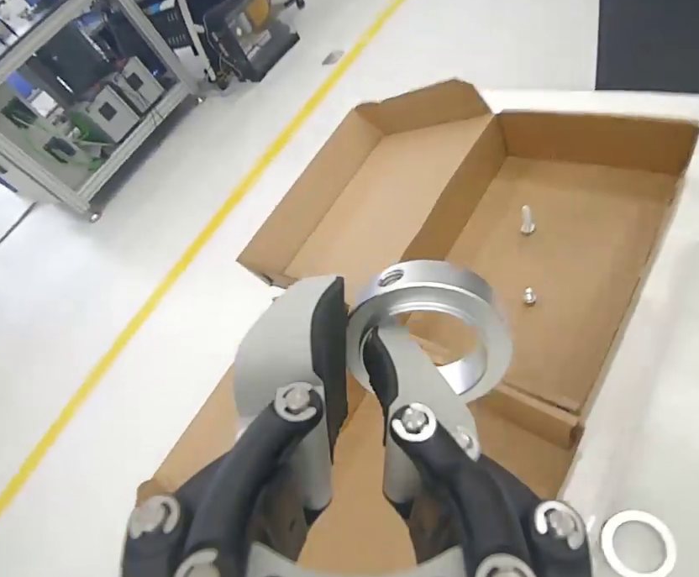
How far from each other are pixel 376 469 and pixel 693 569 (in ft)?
0.853

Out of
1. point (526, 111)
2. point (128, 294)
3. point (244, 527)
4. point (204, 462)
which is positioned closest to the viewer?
point (244, 527)

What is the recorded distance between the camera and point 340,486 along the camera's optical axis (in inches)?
15.53

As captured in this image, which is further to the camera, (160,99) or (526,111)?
(160,99)

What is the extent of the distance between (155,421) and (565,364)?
156.1 centimetres

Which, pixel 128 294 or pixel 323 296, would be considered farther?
pixel 128 294

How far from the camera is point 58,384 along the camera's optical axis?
1.920m

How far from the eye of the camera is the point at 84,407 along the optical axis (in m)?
1.743

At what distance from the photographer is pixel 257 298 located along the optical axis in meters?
1.644

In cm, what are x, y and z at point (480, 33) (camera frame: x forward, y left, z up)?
(205.7, -65.6, 128.4)

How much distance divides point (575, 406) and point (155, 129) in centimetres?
349.7

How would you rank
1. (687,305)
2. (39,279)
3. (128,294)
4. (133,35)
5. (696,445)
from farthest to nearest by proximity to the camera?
(133,35) → (39,279) → (128,294) → (687,305) → (696,445)

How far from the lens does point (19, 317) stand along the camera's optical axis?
2.463 meters

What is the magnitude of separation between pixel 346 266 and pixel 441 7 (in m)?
2.519

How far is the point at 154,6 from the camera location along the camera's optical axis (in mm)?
2811

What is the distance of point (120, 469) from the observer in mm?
1459

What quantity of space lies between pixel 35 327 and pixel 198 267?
1.225 metres

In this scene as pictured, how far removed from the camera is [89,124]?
262.4cm

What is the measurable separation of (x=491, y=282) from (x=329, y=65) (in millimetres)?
2499

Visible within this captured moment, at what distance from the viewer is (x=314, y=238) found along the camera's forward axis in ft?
1.946

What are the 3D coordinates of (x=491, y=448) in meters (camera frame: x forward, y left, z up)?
(0.353, -0.130, -0.146)

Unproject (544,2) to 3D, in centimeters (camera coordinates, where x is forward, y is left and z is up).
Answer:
(197.8, -95.6, 140.3)

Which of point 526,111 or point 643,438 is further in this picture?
point 526,111
